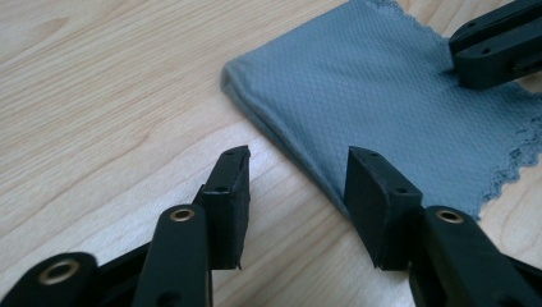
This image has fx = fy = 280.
- Which of these two is further from the camera: the surface at (367, 47), the surface at (492, 177)?
- the surface at (367, 47)
- Work out how far the surface at (82, 62) is from the surface at (367, 47). Use meters.
- roughly 0.148 meters
- Is the surface at (132, 12) or is the surface at (518, 218) the farther one from the camera?
- the surface at (132, 12)
- How far off is the surface at (82, 62) from whoever took this picture? Use meters.
- roughly 0.139 meters
- Could you work out the distance between the surface at (492, 177) and the surface at (233, 45)? Use meters.
- roughly 0.139 meters
- Need depth of the surface at (233, 45) from the camera. Use meters.
- roughly 0.150 meters
- Depth to the surface at (492, 146), please. Use meters.
- roughly 0.127 meters
